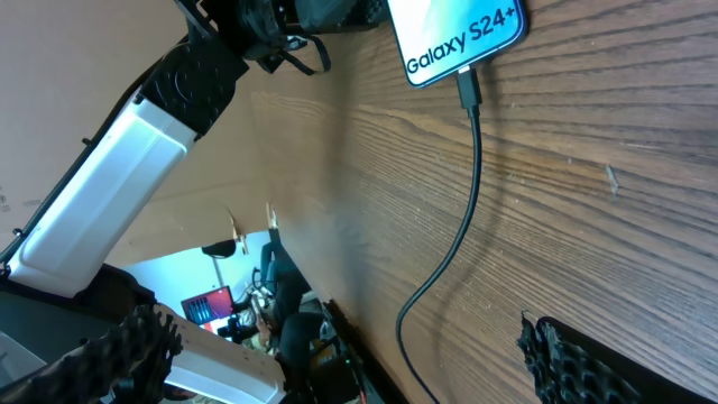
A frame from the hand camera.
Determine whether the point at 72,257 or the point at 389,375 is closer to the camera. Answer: the point at 72,257
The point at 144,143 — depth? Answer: 29.1 centimetres
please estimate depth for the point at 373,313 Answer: 49.5 centimetres
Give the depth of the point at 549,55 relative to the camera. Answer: 17.6 centimetres
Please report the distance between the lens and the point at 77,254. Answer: 30.3 centimetres
